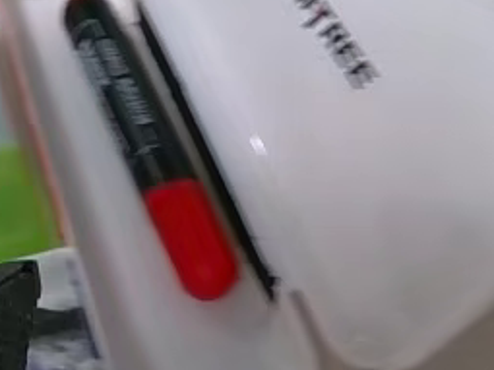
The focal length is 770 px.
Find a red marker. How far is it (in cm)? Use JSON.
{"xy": [192, 235], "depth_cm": 21.1}
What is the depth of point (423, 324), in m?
0.17
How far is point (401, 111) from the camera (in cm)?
18.8
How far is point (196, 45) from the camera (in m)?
0.25
